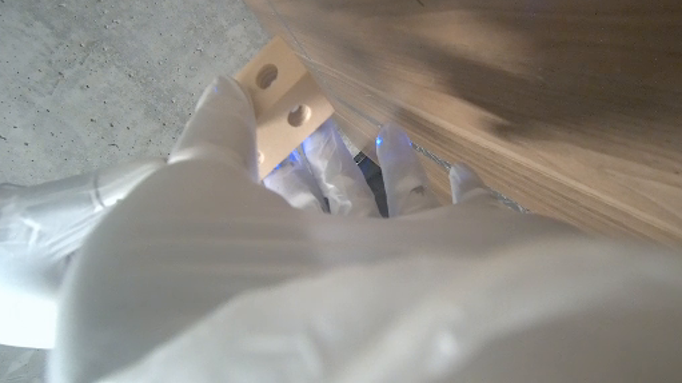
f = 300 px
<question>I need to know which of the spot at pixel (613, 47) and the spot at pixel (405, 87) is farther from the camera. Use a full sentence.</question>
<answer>Between the spot at pixel (613, 47) and the spot at pixel (405, 87), the greater distance from the camera belongs to the spot at pixel (405, 87).</answer>
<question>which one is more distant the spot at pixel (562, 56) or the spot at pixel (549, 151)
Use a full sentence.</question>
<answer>Between the spot at pixel (562, 56) and the spot at pixel (549, 151), the more distant from the lens is the spot at pixel (549, 151).</answer>
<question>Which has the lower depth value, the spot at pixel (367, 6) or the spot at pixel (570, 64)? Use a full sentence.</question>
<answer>Of the spot at pixel (367, 6) and the spot at pixel (570, 64), nearest the camera position is the spot at pixel (570, 64).</answer>
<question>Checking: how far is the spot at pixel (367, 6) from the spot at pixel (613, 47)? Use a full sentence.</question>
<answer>Between the spot at pixel (367, 6) and the spot at pixel (613, 47), the distance is 17.0 cm.</answer>
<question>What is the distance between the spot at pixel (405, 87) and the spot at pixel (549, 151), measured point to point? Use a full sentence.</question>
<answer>A straight line from the spot at pixel (405, 87) to the spot at pixel (549, 151) would be 14.2 cm long.</answer>
